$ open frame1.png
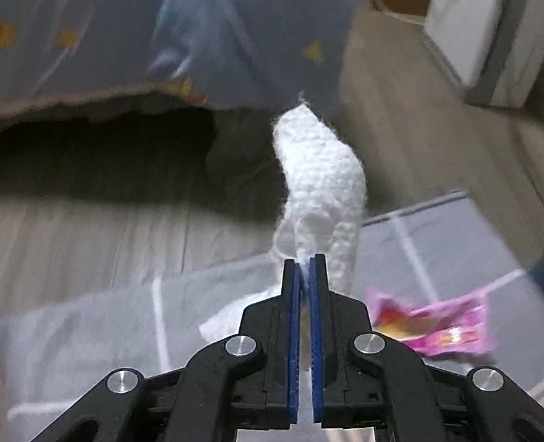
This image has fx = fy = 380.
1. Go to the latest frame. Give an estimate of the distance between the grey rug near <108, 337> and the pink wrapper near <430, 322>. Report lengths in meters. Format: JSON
{"answer_m": 0.278}
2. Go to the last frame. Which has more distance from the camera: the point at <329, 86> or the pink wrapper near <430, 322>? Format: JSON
{"answer": "point at <329, 86>"}
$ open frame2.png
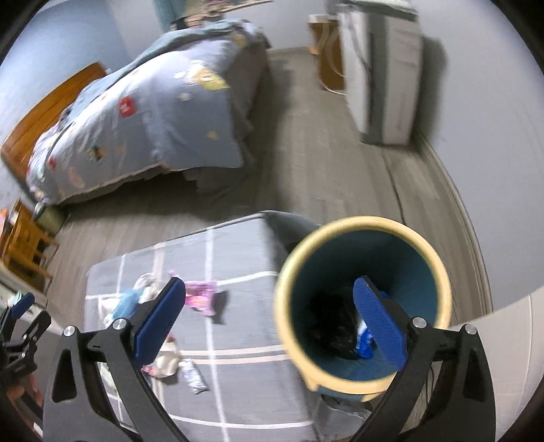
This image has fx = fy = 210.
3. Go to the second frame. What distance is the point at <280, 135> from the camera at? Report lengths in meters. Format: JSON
{"answer_m": 0.937}
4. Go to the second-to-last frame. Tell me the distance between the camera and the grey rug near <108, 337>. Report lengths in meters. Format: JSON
{"answer_m": 0.307}
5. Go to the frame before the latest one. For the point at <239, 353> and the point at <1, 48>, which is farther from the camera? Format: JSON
{"answer": "point at <1, 48>"}
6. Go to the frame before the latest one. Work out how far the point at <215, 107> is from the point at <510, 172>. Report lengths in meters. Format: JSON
{"answer_m": 0.681}
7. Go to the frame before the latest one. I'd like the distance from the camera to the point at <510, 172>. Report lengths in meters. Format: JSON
{"answer_m": 0.765}
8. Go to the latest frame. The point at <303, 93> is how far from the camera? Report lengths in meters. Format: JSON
{"answer_m": 1.192}
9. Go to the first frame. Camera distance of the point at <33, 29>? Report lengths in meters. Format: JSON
{"answer_m": 0.482}
